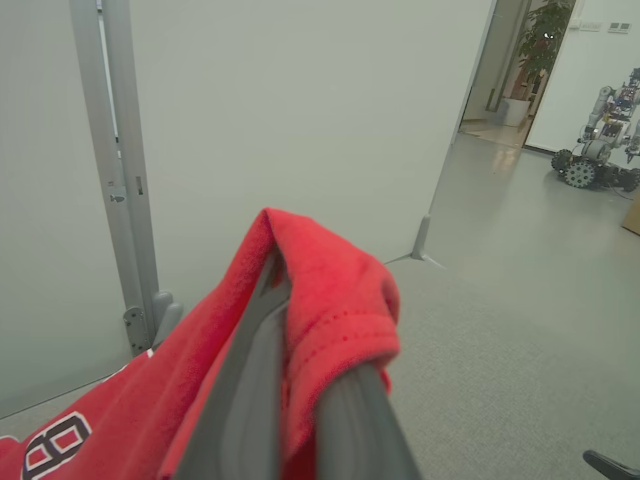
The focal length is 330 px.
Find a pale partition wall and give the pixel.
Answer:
(293,99)

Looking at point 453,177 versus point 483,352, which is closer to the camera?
point 483,352

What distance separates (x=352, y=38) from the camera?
68.3 cm

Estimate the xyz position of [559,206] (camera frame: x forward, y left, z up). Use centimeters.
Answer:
(229.4, -159.1, 22.7)

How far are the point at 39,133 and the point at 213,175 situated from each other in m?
0.285

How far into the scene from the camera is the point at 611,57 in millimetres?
2862

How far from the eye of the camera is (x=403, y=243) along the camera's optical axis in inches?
48.56

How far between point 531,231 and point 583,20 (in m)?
2.570

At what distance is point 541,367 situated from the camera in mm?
489

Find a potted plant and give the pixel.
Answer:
(540, 41)

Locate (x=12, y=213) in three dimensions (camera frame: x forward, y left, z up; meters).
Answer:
(0.422, 0.449, 0.038)

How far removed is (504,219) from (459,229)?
0.374m

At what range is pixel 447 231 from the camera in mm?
1788

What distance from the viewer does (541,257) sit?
1.651 meters

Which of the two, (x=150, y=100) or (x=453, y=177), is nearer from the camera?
(x=150, y=100)

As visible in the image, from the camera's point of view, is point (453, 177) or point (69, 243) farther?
point (453, 177)

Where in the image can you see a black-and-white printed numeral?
(56, 447)

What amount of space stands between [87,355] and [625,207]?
125.18 inches

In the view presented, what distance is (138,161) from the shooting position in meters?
0.519

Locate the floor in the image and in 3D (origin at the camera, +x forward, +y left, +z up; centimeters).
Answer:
[527, 301], at (133.8, -80.0, -23.5)

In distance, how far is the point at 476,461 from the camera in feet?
1.139
